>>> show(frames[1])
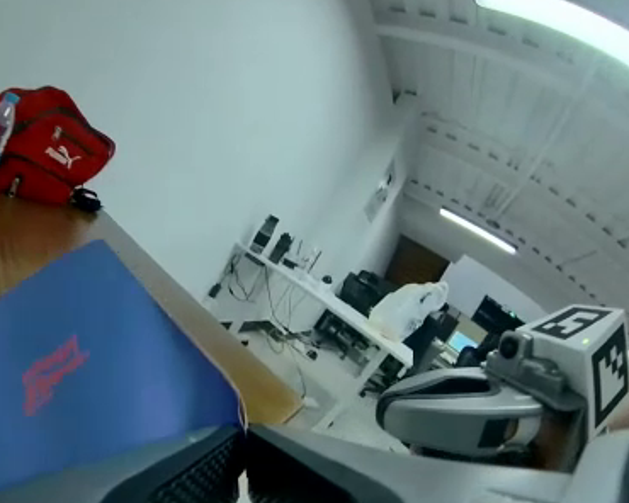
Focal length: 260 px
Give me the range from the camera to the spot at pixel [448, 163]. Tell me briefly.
Estimated at 11.7 ft.
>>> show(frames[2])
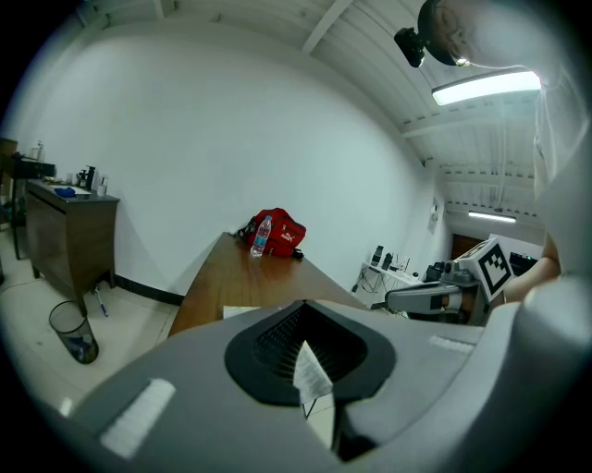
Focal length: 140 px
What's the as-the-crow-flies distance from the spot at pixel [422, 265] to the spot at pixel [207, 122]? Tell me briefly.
About 11.5 ft, straight-line.
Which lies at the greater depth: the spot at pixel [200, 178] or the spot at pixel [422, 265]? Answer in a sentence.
The spot at pixel [422, 265] lies farther out.
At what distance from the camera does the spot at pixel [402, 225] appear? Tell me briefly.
Maybe 6.0 ft.
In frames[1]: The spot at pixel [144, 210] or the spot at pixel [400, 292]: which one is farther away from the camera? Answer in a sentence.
The spot at pixel [400, 292] lies farther out.
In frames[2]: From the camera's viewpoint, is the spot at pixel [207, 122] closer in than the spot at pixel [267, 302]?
No.
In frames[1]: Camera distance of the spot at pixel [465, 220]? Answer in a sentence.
The depth is 12.4 ft.
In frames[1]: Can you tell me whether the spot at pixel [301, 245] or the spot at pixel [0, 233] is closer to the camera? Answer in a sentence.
The nearer one is the spot at pixel [0, 233].
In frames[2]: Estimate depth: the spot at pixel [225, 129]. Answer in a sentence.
It's about 2.5 ft away.
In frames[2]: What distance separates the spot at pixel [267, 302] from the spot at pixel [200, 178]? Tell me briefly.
About 3.0 ft apart.
